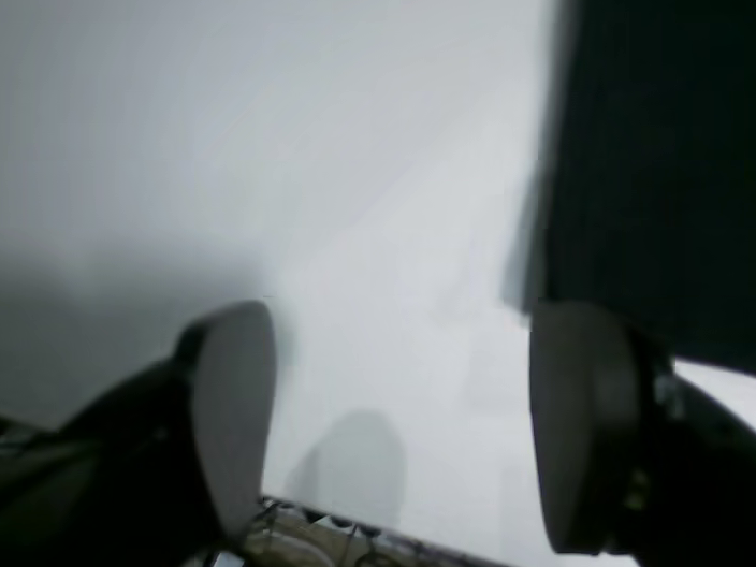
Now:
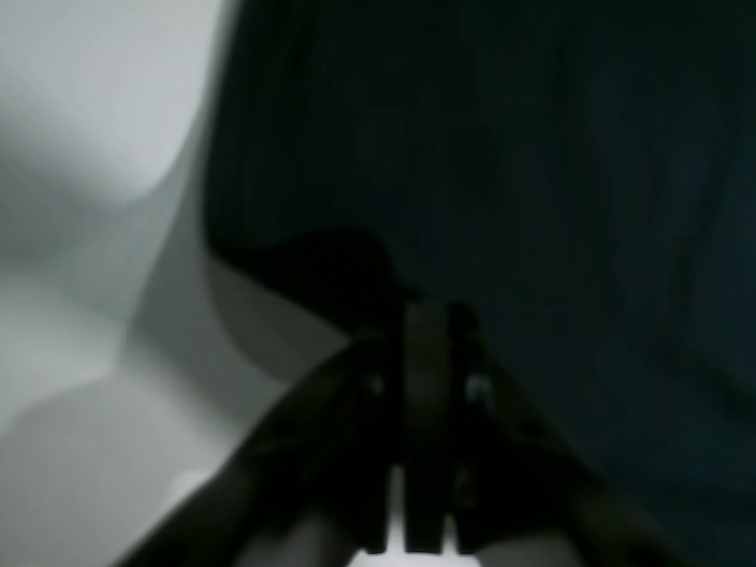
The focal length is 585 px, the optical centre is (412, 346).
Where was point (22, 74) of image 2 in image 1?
[331, 70]
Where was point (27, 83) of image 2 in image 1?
[335, 76]
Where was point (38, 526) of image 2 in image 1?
[349, 468]
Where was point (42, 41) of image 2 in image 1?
[345, 42]
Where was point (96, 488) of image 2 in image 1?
[398, 434]
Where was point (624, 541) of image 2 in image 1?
on the gripper
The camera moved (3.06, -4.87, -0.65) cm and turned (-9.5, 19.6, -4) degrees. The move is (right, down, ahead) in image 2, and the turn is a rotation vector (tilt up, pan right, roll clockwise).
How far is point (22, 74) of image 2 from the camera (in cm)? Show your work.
Match in image 1: (331, 70)
Lens distortion: small
Without the rotation = (331, 70) rotated by (9.5, -19.6, 4) degrees = (114, -118)
Disparity in y = -118 - 74 = -192 px
Pixels from centre = -118 - 346 = -464 px
Depth = (focal length * move down - pixels from centre * move ahead) / disparity = (585 * (-4.87) - (-464) * (-0.65)) / (-192) = (-2848.95 - 301.6) / (-192) = -3150.55 / (-192) = 16.4 cm
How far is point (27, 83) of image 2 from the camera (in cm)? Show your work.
Match in image 1: (335, 76)
Lens distortion: small
Without the rotation = (335, 76) rotated by (9.5, -19.6, 4) degrees = (120, -108)
Disparity in y = -108 - 83 = -191 px
Pixels from centre = -108 - 346 = -454 px
Depth = (focal length * move down - pixels from centre * move ahead) / disparity = (585 * (-4.87) - (-454) * (-0.65)) / (-191) = (-2848.95 - 295.1) / (-191) = -3144.05 / (-191) = 16.5 cm
